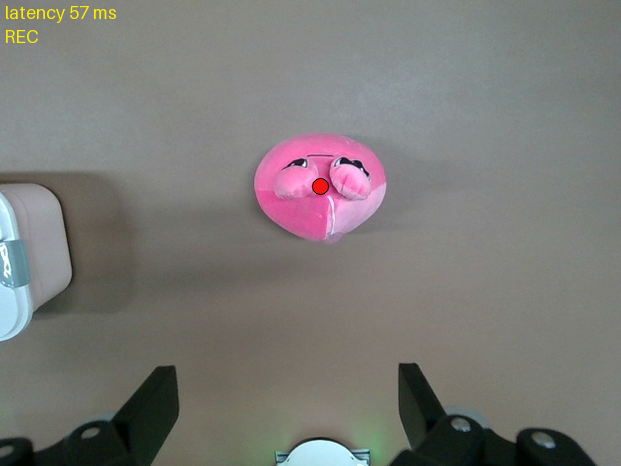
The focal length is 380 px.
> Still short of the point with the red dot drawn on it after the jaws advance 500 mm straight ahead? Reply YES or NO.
NO
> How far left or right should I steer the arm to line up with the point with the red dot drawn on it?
right by 24 mm
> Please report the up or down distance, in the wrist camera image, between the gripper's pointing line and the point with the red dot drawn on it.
up by 83 mm
